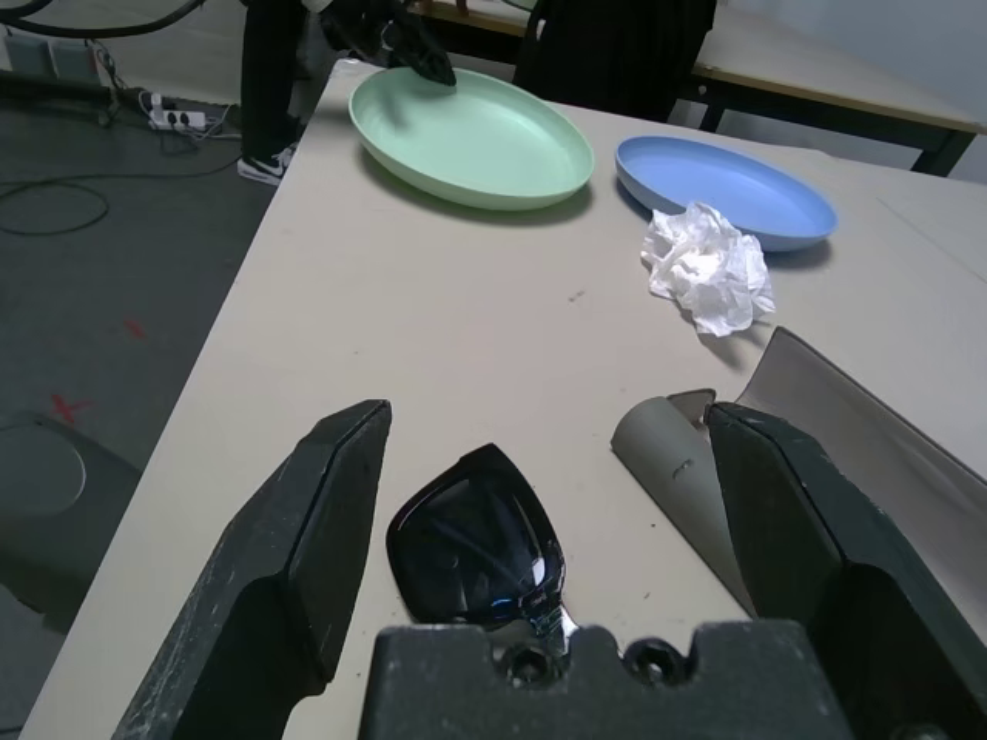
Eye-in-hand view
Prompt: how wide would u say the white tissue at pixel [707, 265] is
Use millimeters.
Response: 67 mm

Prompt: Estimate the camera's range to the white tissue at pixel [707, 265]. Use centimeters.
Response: 37.0 cm

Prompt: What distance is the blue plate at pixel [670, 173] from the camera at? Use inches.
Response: 21.8 in

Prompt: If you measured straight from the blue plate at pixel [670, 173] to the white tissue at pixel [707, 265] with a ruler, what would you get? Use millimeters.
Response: 219 mm

